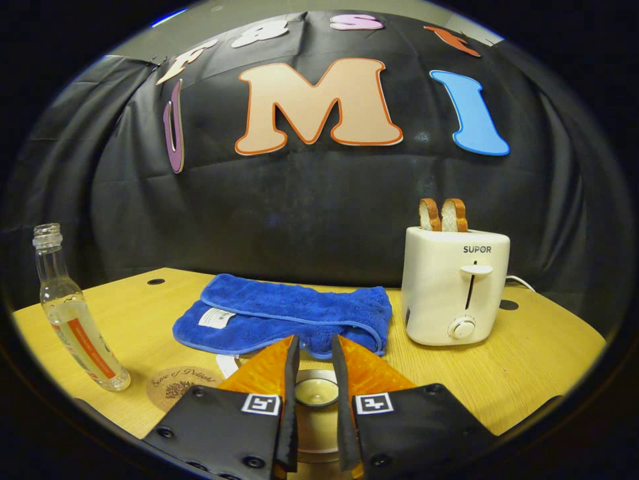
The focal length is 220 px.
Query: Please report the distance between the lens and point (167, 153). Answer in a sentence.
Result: The distance between the lens and point (167, 153) is 49.0 centimetres.
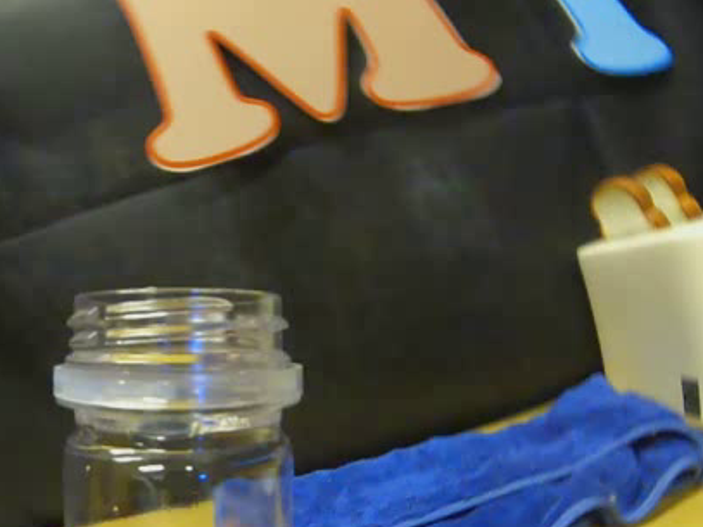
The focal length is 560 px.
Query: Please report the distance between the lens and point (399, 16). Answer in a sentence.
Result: The distance between the lens and point (399, 16) is 48.7 centimetres.
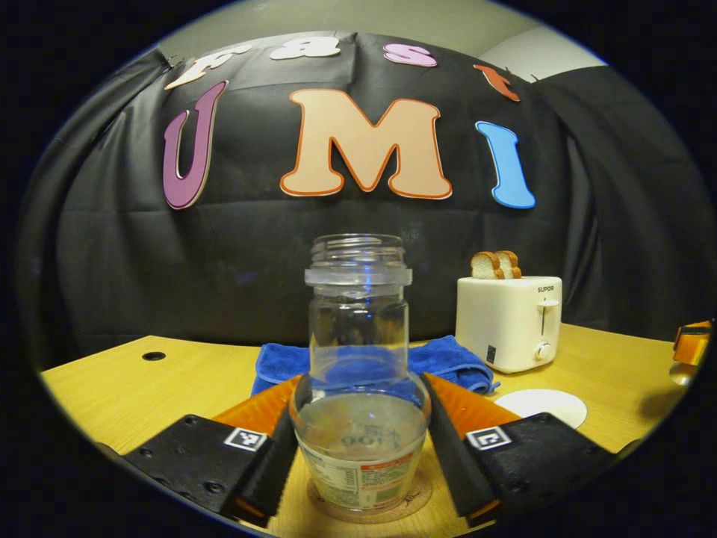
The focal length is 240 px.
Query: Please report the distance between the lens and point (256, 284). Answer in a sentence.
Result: The distance between the lens and point (256, 284) is 44.7 centimetres.
